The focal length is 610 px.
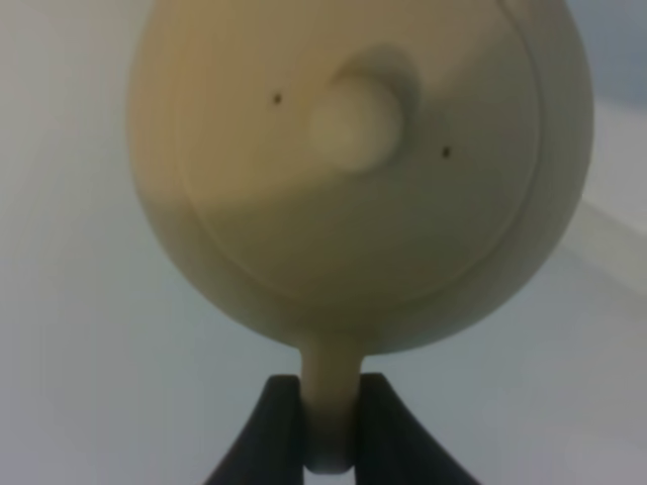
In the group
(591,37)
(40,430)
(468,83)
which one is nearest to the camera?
(468,83)

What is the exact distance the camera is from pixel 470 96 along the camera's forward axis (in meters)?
0.10

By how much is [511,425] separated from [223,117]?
0.23 meters

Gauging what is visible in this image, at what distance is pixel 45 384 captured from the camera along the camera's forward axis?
26.7 centimetres

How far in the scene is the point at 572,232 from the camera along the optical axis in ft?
0.85

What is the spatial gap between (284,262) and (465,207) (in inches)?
1.22

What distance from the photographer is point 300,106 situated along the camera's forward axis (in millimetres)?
94

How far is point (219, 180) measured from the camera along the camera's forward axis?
99 millimetres

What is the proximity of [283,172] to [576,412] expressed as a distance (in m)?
0.24

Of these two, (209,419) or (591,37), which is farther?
(209,419)

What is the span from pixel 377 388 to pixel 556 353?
188 millimetres

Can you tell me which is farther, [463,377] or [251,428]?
[463,377]

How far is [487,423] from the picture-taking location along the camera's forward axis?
0.28m

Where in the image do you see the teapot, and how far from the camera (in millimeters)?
[354,173], 94 millimeters

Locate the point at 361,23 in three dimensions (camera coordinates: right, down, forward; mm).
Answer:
(5, -33, 92)

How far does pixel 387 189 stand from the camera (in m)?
0.10

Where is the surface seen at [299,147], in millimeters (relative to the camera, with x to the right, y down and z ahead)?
(-4, -16, 95)

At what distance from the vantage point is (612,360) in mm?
275
